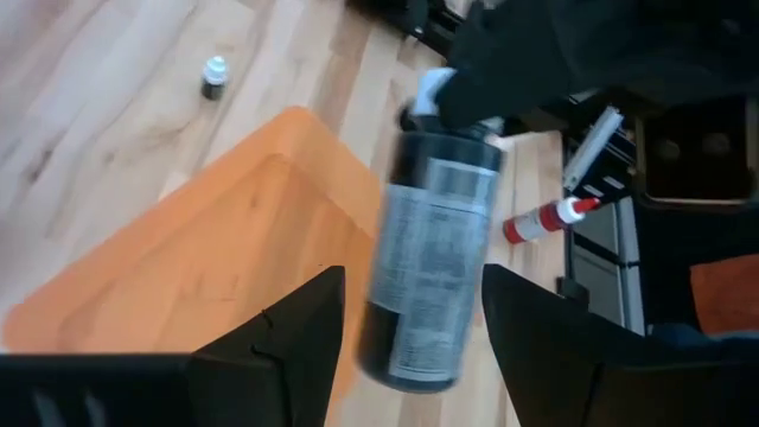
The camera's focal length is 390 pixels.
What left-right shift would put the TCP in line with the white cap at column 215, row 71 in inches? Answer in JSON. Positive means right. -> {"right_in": -6.3}
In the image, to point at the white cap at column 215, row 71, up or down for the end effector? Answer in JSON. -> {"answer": "up"}
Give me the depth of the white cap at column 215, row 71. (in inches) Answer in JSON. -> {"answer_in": 13.4}
